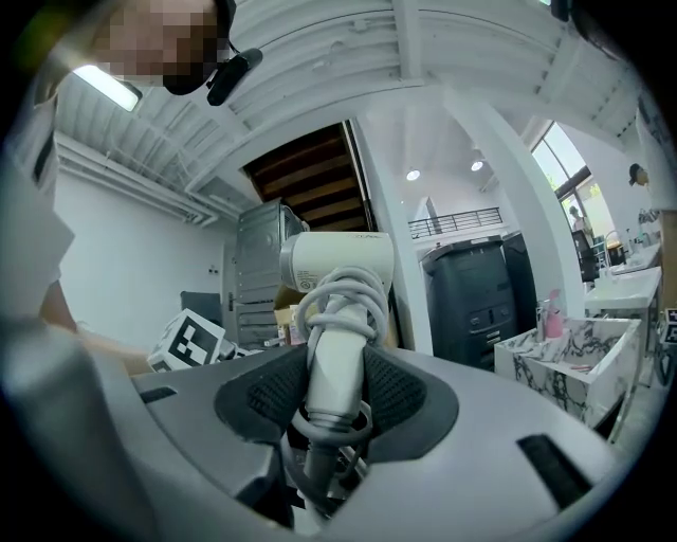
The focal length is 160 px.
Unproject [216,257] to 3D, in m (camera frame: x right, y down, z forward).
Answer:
(-2.099, -0.148, 2.332)

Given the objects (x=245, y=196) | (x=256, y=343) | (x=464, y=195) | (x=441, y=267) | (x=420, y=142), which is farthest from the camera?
(x=464, y=195)

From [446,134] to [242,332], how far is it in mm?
6421

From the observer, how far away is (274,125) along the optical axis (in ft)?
3.602

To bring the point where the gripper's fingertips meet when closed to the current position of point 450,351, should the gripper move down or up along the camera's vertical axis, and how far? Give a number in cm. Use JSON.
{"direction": "down", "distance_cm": 46.7}

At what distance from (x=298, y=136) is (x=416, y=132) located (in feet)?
13.829

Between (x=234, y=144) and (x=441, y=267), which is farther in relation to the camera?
(x=234, y=144)

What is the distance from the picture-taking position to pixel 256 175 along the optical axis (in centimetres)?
165.6

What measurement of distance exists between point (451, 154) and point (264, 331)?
690.3 cm

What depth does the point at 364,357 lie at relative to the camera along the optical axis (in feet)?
0.310

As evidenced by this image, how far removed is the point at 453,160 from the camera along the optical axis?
441.2 cm

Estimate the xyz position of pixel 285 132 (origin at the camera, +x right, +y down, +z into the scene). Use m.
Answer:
(-0.510, -1.257, 1.201)

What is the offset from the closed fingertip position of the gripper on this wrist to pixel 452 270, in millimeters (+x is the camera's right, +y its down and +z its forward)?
(702, -28, 758)

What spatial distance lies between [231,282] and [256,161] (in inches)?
79.68

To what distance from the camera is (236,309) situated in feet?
3.794

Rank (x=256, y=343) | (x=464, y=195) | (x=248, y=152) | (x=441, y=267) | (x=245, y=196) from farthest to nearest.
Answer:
(x=464, y=195), (x=245, y=196), (x=248, y=152), (x=256, y=343), (x=441, y=267)

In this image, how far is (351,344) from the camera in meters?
0.094

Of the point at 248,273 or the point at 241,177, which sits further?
the point at 241,177

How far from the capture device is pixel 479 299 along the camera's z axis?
2.502ft

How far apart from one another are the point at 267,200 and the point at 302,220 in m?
0.806

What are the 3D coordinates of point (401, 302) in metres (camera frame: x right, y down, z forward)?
(0.467, 0.269, 1.141)

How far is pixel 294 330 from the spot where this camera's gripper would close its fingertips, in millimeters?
640

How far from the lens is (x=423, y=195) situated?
5.594 m

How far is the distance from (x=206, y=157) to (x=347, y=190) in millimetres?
1778

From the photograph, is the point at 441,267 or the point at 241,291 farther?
the point at 241,291

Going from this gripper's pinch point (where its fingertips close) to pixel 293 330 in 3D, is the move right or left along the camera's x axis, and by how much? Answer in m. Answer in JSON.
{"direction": "left", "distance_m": 0.198}

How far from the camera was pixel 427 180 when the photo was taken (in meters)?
5.537
